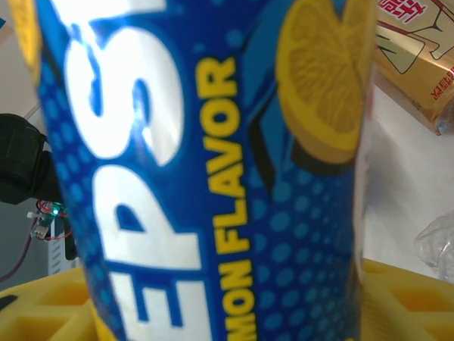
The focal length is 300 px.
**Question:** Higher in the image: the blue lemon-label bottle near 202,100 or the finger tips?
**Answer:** In the image, the blue lemon-label bottle near 202,100 appears higher than the finger tips.

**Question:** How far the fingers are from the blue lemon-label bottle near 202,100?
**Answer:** About 6.7 centimetres straight-line.

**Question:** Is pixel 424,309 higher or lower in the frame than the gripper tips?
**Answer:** In the frame, pixel 424,309 appears lower than the gripper tips.

